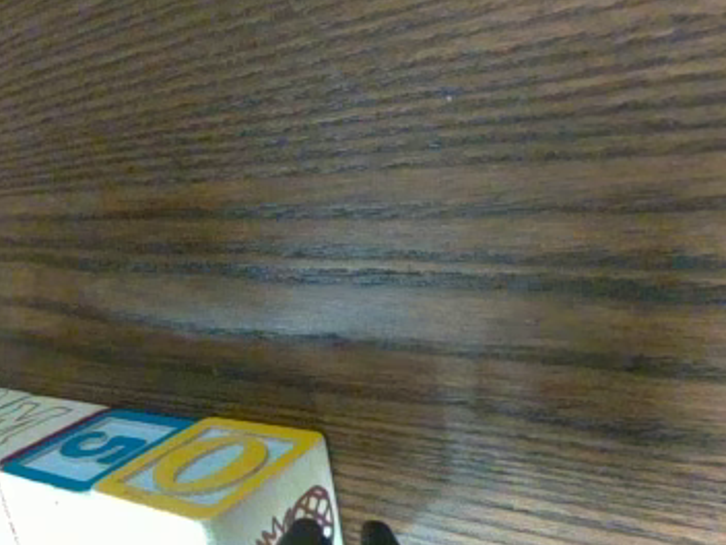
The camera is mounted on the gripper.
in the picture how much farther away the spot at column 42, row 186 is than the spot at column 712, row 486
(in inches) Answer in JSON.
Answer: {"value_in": 2.3}
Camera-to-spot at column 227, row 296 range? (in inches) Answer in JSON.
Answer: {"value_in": 4.8}
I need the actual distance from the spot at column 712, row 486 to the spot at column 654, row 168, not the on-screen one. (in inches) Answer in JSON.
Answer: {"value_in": 1.6}
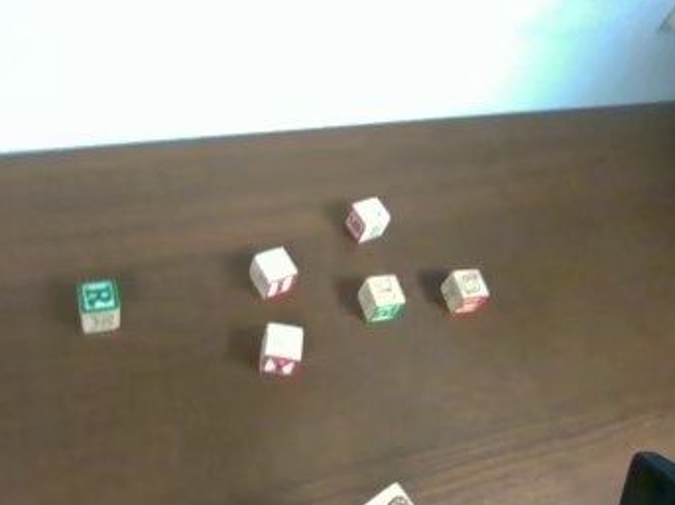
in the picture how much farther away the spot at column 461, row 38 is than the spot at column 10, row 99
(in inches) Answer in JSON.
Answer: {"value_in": 6.3}
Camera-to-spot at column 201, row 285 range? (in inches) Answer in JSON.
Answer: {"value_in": 22.6}
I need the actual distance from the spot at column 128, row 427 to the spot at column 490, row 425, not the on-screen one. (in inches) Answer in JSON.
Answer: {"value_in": 12.2}
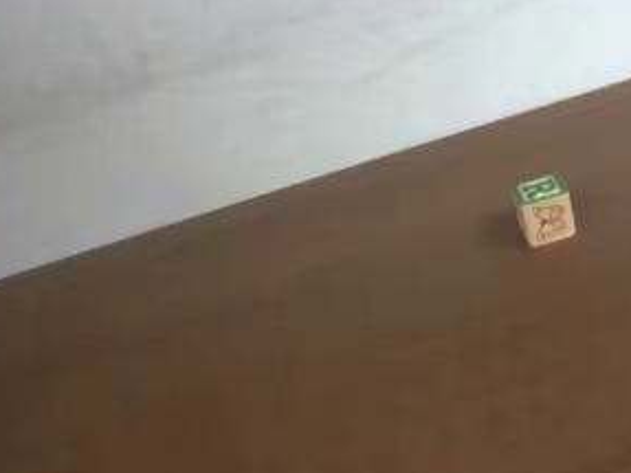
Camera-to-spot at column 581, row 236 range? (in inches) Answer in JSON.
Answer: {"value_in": 16.3}
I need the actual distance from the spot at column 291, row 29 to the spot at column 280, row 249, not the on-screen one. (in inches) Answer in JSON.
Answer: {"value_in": 6.9}
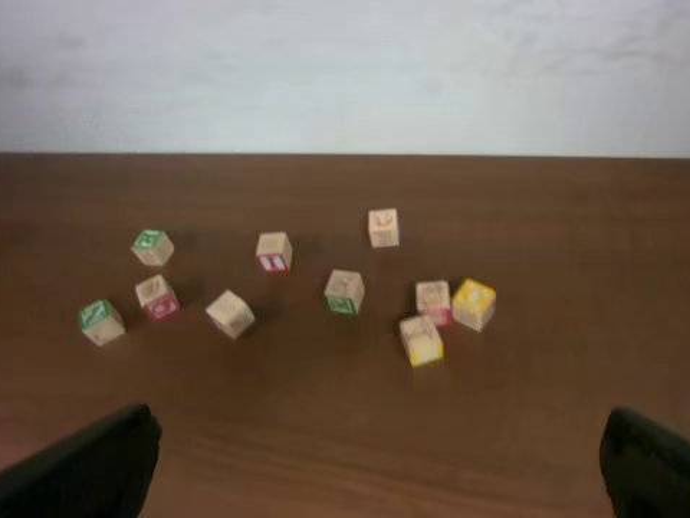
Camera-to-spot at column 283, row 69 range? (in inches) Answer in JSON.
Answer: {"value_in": 22.6}
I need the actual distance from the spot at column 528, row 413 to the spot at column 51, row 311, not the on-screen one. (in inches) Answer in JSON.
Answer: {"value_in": 20.6}
